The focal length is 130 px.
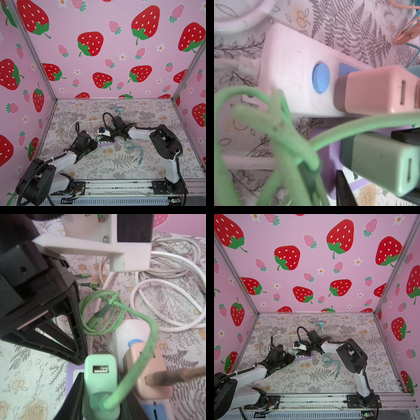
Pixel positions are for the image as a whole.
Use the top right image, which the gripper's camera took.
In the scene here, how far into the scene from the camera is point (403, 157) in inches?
2.45

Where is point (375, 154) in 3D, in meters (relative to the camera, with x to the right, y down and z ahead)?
(0.035, 0.029, 0.073)

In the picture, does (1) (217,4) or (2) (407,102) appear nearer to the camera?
(2) (407,102)

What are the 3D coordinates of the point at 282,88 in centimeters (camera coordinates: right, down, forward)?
(-2.0, -0.7, 7.5)

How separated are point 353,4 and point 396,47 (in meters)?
0.12

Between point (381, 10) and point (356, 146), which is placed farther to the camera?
point (381, 10)

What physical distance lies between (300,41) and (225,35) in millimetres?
49

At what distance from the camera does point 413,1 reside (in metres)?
0.26

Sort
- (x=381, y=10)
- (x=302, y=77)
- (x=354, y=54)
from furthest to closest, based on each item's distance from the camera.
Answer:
(x=381, y=10)
(x=354, y=54)
(x=302, y=77)

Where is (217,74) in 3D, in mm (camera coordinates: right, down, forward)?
(-62, -17, 85)

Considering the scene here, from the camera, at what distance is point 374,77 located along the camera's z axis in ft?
0.23

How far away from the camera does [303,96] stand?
0.08 m

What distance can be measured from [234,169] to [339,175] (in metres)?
0.07

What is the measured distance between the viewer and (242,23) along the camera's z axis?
0.09 m

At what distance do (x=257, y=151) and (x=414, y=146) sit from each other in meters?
0.10

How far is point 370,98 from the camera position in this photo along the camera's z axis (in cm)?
7.0

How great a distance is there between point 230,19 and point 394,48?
23.1cm

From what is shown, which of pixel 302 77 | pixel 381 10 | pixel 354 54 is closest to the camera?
pixel 302 77

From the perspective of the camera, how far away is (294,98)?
0.08 meters

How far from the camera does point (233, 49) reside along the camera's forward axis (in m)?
0.09

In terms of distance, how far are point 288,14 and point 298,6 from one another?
0.01m

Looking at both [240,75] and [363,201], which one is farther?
[363,201]

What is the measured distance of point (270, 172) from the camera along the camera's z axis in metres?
0.10
